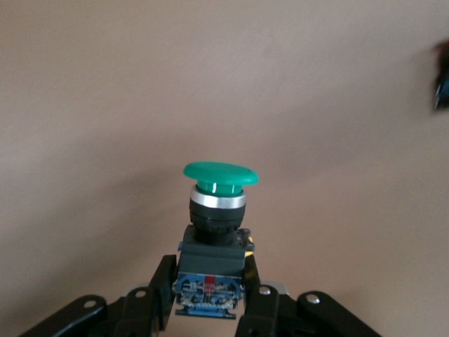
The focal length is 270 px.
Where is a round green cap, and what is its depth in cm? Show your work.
Position in the image: (219, 175)
Edges: (183, 172), (255, 184)
Size in pixels = √((255 - 183)² + (184 - 172)²) = 73 px
Actual size ≈ 3.7 cm
Depth = focal length × actual size / size in pixels = 270 × 3.7 / 73 = 13.7 cm
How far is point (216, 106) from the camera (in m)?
0.284
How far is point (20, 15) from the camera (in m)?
0.241
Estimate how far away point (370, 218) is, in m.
0.343
